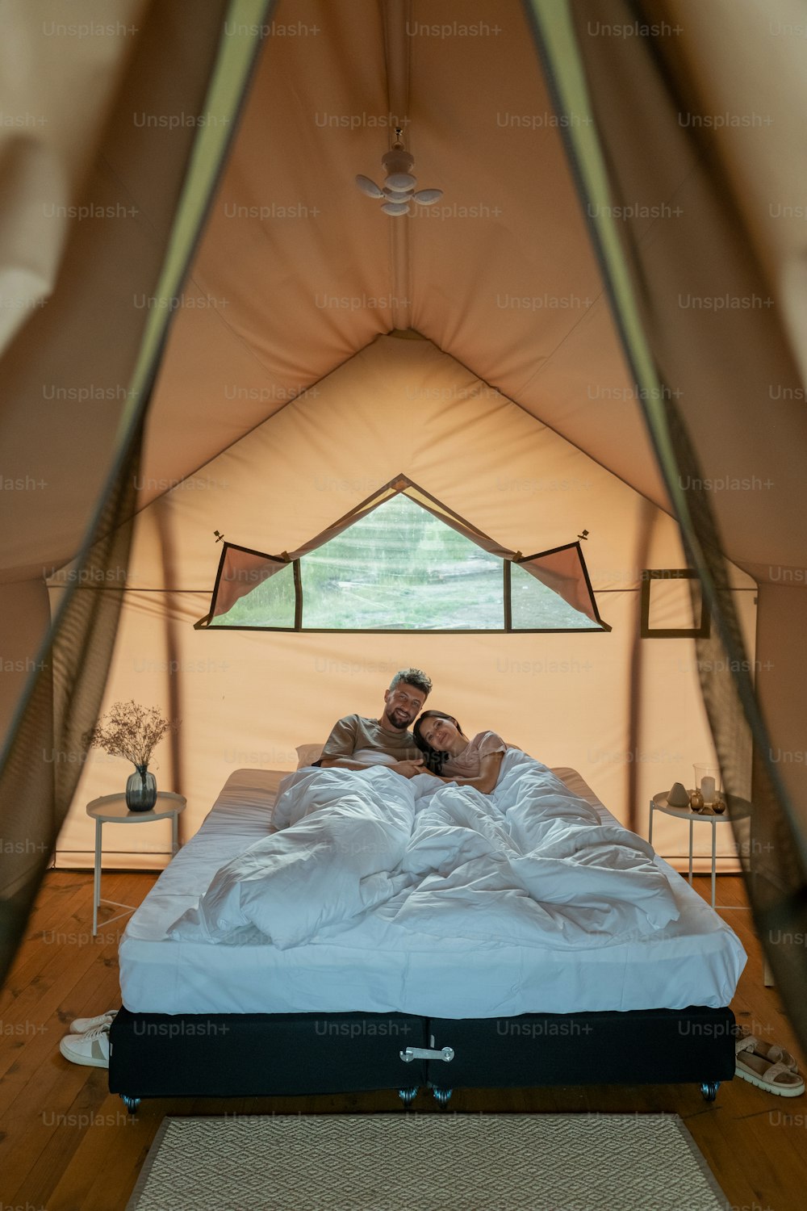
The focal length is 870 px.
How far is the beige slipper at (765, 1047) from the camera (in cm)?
242.0
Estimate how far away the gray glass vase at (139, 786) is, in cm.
336.3
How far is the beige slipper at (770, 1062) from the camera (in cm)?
231.5
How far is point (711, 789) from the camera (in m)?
3.525
